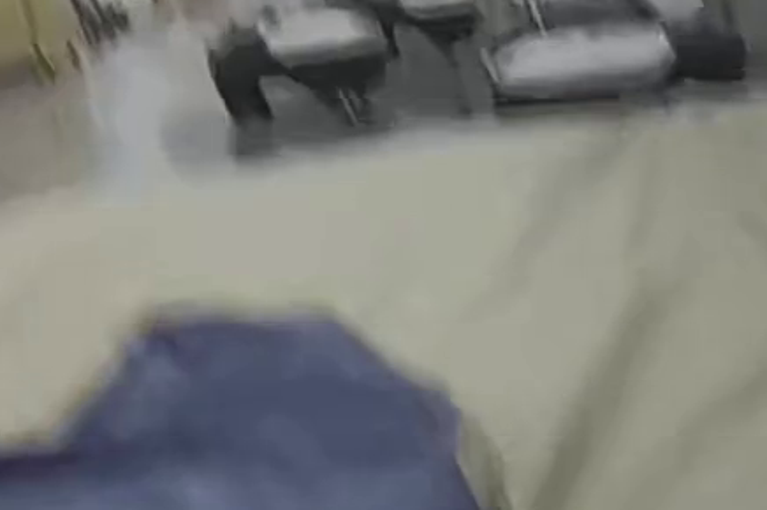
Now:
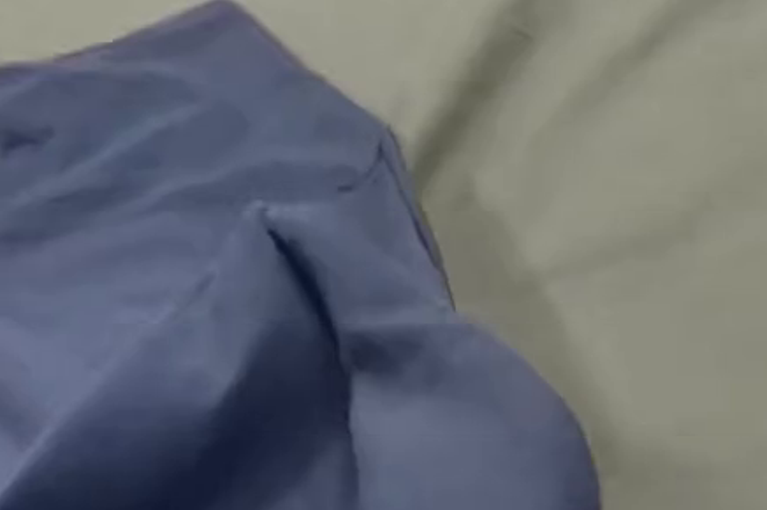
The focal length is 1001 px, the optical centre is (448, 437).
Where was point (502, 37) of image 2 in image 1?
[561, 447]
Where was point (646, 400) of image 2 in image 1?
out of view
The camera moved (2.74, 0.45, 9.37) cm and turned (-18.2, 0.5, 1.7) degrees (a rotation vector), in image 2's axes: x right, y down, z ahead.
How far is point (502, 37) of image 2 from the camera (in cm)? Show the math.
Same point in image 1: (561, 447)
Lens distortion: too large to triangulate
Depth by eye ≈ 34.9 cm
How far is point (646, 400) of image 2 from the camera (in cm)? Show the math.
Same point in image 1: out of view, so can't triangulate
Depth by eye ≈ 22.2 cm
